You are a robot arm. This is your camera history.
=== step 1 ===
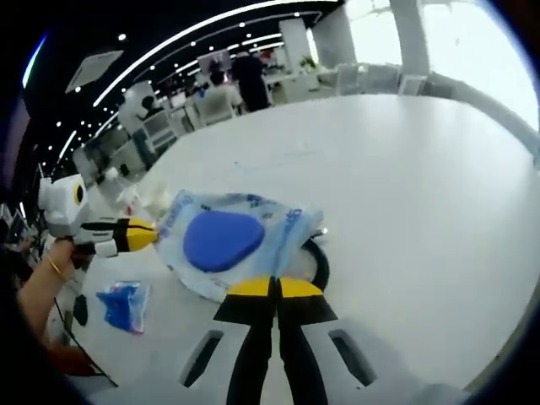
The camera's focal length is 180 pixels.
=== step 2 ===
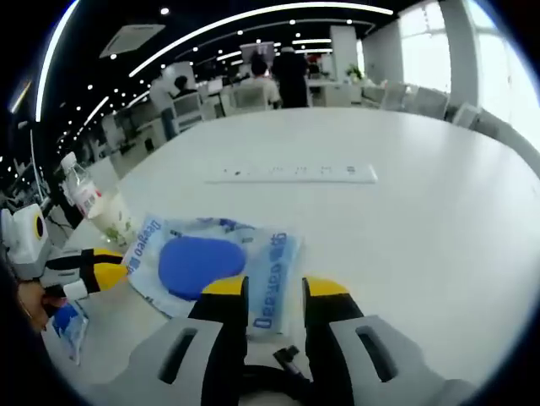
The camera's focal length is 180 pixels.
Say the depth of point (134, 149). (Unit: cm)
354.0

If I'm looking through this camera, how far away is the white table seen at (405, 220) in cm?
17.3

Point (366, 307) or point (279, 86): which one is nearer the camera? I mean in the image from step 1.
point (366, 307)

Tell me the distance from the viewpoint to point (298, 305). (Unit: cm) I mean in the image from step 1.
7.5

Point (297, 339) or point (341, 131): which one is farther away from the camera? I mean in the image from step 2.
point (341, 131)

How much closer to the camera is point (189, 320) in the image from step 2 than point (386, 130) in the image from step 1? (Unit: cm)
38.7

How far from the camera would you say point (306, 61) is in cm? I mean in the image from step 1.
245.8

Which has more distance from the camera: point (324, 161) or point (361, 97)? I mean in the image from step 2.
point (361, 97)

